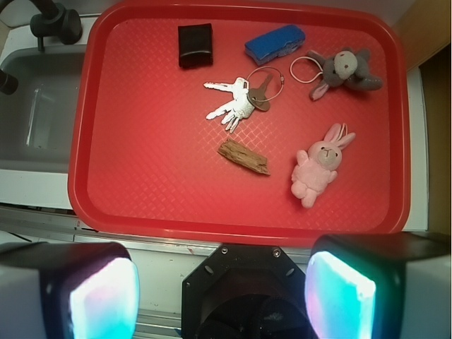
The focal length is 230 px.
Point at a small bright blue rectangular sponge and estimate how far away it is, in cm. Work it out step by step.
Pixel: (275, 42)
Edges: (248, 55), (303, 33)
Size in the image = √((303 − 248)² + (55 − 33)²) = 59 px
Physical size ≈ 7.4 cm
Distance = focal length × physical size / size in the image = 230 × 7.4 / 59 = 28.8 cm
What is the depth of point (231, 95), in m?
0.289
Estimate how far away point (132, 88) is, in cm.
29.4
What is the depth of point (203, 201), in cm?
27.8
